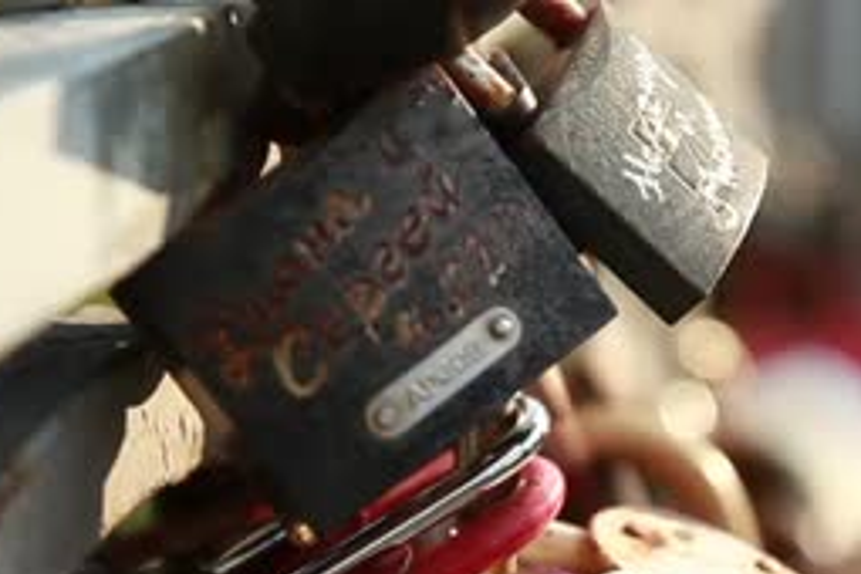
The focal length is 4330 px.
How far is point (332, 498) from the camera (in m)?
0.683
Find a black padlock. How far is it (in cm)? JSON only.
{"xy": [369, 302], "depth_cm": 68.2}
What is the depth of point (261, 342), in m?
0.674
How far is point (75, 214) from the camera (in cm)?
62.5
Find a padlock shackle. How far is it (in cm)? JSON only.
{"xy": [413, 514], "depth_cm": 73.7}
